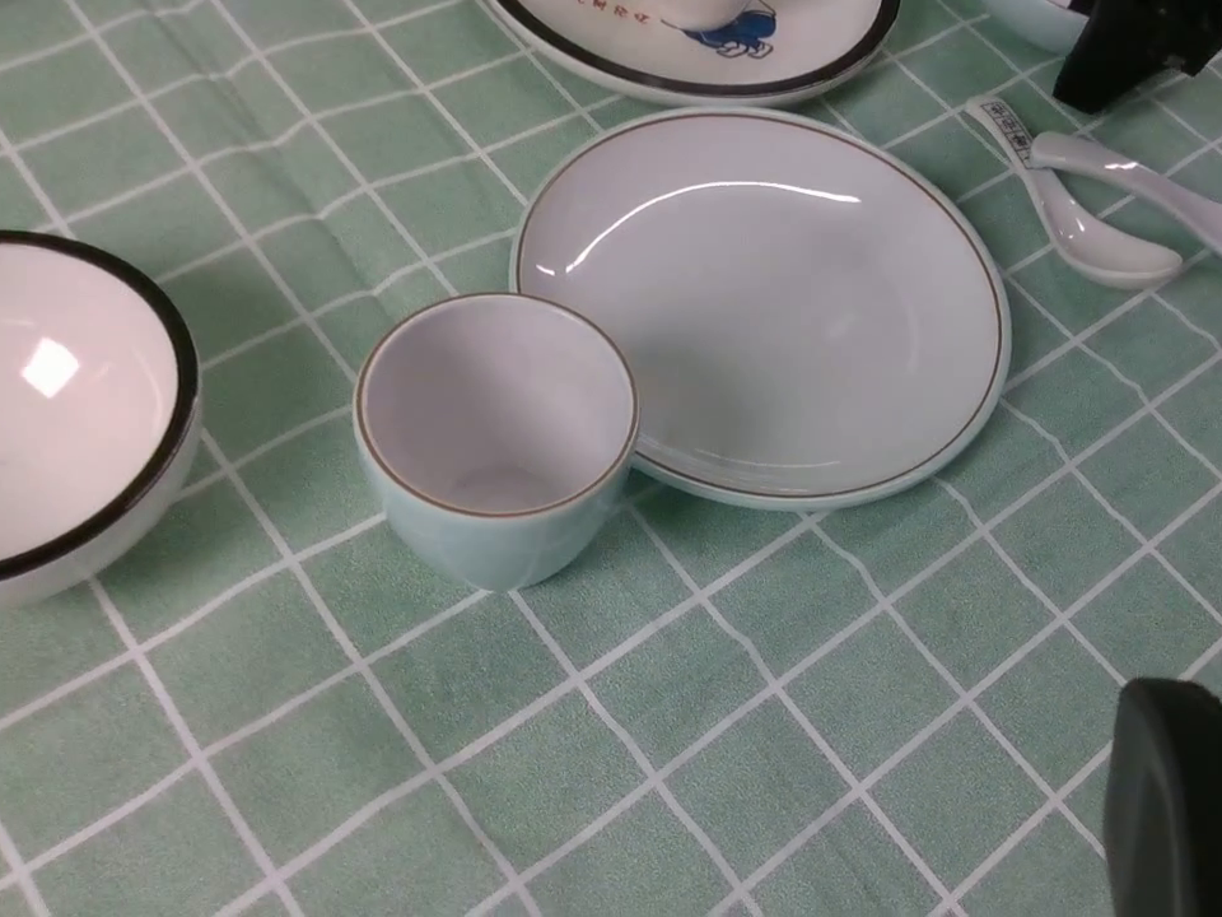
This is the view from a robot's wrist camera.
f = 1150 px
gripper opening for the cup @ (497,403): 0.071 m.
